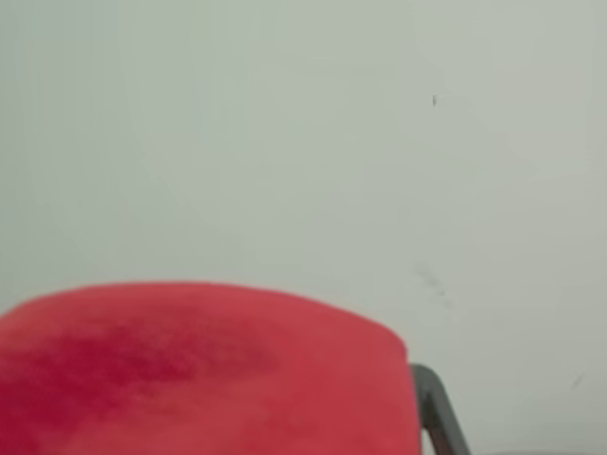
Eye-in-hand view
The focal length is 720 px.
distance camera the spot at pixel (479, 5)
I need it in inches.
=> 24.1 in
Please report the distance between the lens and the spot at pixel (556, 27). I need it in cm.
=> 60.4 cm
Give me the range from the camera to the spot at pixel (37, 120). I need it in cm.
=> 68.8 cm
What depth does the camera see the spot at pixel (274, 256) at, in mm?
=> 682 mm
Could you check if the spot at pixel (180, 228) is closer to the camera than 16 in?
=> no
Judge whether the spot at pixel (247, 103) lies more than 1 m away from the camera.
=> no
